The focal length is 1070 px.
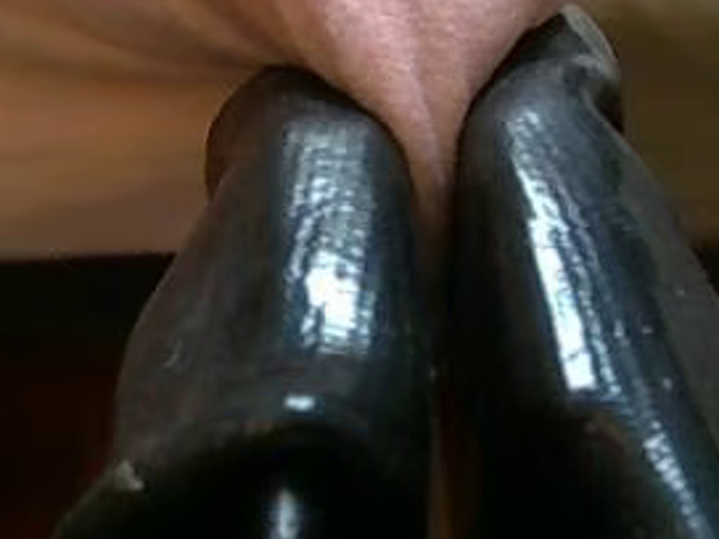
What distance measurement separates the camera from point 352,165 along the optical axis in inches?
2.51

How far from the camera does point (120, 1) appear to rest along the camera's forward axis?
0.293 ft

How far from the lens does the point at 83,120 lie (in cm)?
10.2

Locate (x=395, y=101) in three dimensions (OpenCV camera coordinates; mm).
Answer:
(2, -11, 69)

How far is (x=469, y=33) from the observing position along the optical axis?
7.2 centimetres

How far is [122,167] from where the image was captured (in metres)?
0.10

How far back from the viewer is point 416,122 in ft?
0.23

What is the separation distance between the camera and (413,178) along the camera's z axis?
0.223ft

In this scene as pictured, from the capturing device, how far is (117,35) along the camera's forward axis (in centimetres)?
9.1

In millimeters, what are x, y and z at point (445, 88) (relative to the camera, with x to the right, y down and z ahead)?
(6, -12, 70)

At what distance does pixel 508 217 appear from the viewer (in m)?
0.06
